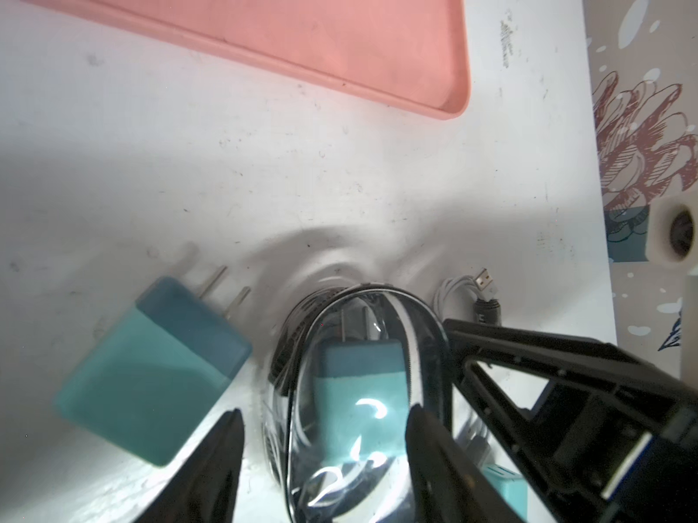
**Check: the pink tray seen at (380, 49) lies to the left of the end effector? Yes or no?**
no

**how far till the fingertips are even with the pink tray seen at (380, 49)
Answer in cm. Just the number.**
16.5

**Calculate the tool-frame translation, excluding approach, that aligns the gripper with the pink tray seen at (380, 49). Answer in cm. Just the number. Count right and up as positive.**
(3.6, 11.4)

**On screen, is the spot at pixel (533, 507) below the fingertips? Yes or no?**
yes

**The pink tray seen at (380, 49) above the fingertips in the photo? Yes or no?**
yes

